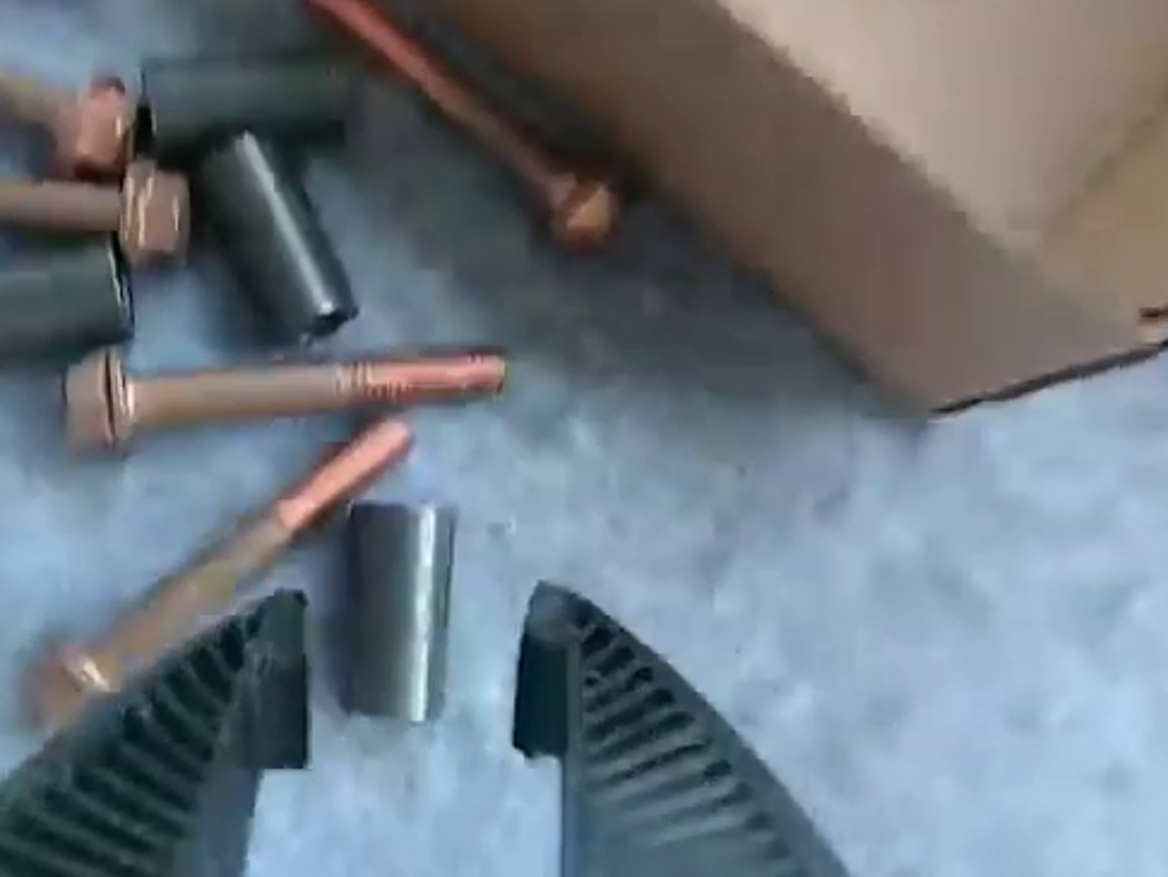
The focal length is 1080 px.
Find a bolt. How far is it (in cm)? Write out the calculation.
Position in the image: (224, 558)
Edge pixels: (31, 708), (410, 437)
Span in the image = √((410 - 31)² + (708 - 437)²) = 466 px
Actual span ≈ 7.5 cm
Depth = focal length × actual span / span in the image = 1080 × 7.5 / 466 = 17.4 cm
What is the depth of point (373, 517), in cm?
18.2
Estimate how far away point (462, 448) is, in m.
0.20
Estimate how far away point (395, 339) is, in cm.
20.1
